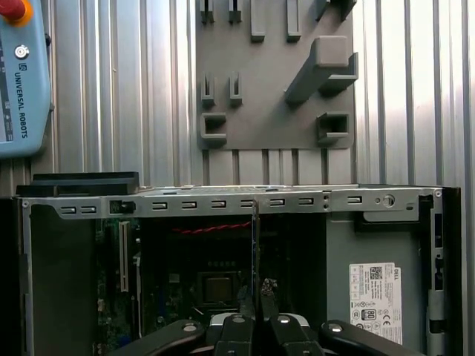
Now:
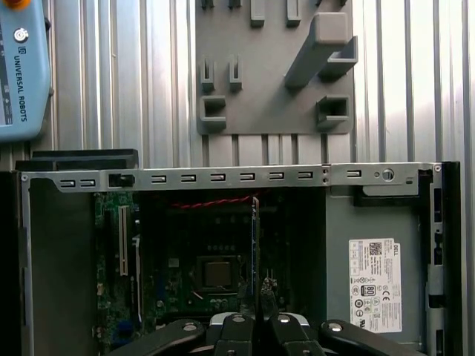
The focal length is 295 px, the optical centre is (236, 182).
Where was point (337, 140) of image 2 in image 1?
[337, 155]
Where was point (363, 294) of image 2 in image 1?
[363, 319]
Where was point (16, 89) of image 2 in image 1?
[17, 105]
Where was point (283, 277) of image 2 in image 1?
[283, 293]
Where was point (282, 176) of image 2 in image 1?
[283, 202]
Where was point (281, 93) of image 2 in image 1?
[282, 108]
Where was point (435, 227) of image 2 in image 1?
[435, 252]
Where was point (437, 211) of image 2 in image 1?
[438, 235]
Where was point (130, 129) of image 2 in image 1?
[130, 144]
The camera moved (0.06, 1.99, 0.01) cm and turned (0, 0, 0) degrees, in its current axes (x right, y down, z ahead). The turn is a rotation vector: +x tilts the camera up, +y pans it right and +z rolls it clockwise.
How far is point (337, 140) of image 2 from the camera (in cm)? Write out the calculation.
Same point in image 1: (337, 155)
Lens distortion: small
Corrected for the turn = (337, 155) rotated by (0, 0, 0) degrees = (337, 155)
Shift in y = 155 - 140 = 15 px
Pixels from centre = 155 - 182 = -27 px
Depth = (focal length * move down - pixels from centre * move ahead) / shift = (295 * 1.99 - (-27) * 0.01) / 15 = (587.05 - (-0.27)) / 15 = 587.32 / 15 = 39.2 cm
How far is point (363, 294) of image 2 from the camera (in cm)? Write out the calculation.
Same point in image 1: (363, 319)
Lens distortion: small
Corrected for the turn = (363, 319) rotated by (0, 0, 0) degrees = (363, 319)
Shift in y = 319 - 294 = 25 px
Pixels from centre = 319 - 182 = 137 px
Depth = (focal length * move down - pixels from centre * move ahead) / shift = (295 * 1.99 - 137 * 0.01) / 25 = (587.05 - 1.37) / 25 = 585.68 / 25 = 23.4 cm
